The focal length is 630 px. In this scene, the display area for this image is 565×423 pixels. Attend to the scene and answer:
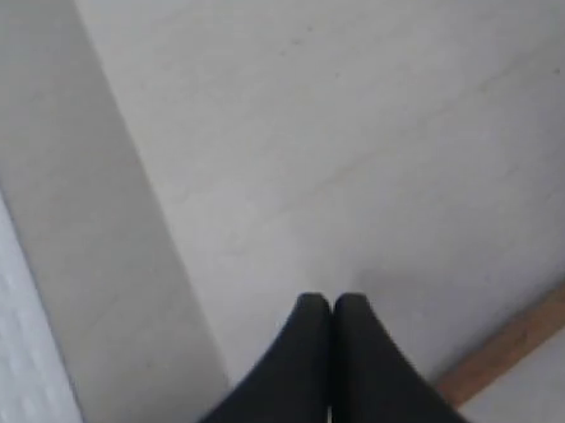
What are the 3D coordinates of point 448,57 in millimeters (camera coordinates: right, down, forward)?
(36, -34, 135)

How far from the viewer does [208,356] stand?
14.9cm

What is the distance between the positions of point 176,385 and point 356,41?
9.0cm

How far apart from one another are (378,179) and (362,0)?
0.134 feet

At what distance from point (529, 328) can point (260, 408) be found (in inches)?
2.94

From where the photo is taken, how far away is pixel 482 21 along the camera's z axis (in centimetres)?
13.3

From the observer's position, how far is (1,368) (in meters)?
0.164

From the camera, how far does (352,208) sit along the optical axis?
0.140m

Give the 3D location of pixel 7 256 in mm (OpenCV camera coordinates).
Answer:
(-69, 11, 163)

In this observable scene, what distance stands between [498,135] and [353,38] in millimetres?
39

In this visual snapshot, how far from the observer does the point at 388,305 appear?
0.138 metres

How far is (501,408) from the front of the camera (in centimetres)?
13.1

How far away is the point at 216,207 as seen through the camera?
0.489 ft

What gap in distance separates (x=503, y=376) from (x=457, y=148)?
0.160 ft

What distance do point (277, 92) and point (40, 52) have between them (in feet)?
0.209

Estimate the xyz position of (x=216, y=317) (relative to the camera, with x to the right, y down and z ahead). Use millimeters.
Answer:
(-15, 25, 149)

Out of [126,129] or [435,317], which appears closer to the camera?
[435,317]

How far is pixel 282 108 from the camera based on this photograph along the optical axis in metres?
0.145

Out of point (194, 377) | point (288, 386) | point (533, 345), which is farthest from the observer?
point (194, 377)

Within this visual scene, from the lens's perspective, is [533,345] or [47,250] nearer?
[533,345]

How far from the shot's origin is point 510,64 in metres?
0.131

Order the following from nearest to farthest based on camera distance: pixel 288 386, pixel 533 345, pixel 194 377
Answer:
1. pixel 288 386
2. pixel 533 345
3. pixel 194 377
